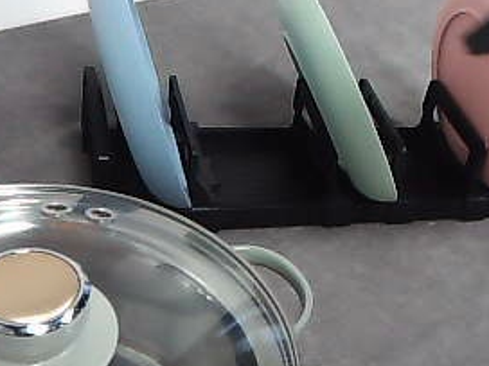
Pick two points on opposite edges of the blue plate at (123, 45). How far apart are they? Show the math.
Physical span ≈ 3.3 cm
Opposite edges: (107, 86), (156, 72)
Span in the image = √((156 - 107)² + (86 - 72)²) = 51 px
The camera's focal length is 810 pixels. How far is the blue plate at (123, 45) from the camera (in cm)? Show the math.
Depth = focal length × physical span / span in the image = 810 × 3.3 / 51 = 52.4 cm
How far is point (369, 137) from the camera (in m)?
0.62
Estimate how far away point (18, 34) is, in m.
0.82
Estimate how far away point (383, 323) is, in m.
0.61
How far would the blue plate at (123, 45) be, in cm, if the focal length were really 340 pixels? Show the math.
Depth = focal length × physical span / span in the image = 340 × 3.3 / 51 = 22.0 cm
